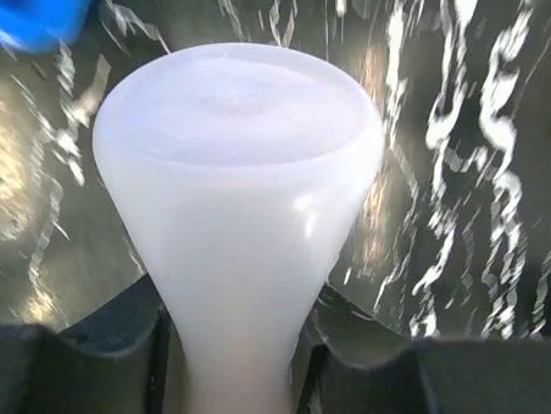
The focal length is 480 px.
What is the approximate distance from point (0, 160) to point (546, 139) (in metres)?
0.338

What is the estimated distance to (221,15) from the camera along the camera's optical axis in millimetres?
243

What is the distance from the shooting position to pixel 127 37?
233 millimetres

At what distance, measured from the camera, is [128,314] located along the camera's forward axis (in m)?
0.089

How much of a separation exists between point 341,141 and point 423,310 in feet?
0.900

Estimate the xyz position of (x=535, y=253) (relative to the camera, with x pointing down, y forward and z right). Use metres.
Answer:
(0.034, 0.355, 0.189)

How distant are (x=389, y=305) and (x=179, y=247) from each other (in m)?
0.043

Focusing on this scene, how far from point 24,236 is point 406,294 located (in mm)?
243

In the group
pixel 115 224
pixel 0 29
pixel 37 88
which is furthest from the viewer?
pixel 115 224

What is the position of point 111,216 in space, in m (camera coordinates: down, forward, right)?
(0.005, 0.258, -0.091)

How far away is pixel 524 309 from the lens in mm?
369

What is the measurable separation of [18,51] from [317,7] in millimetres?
155

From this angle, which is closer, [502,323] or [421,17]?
[421,17]

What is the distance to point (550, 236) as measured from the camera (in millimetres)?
355

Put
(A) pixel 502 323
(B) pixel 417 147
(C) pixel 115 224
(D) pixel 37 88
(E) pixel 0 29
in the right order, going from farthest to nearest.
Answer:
(A) pixel 502 323 → (B) pixel 417 147 → (C) pixel 115 224 → (D) pixel 37 88 → (E) pixel 0 29

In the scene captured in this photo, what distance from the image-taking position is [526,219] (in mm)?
343

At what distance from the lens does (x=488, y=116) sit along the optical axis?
309 millimetres

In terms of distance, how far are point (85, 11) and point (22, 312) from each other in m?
0.165

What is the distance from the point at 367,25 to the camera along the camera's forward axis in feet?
0.879

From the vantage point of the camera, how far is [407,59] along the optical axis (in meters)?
0.281

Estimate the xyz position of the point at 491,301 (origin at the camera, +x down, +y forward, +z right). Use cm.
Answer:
(6.8, 35.7, 15.8)

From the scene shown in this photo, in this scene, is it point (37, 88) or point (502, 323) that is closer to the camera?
point (37, 88)

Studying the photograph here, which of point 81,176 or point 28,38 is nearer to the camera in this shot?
point 28,38
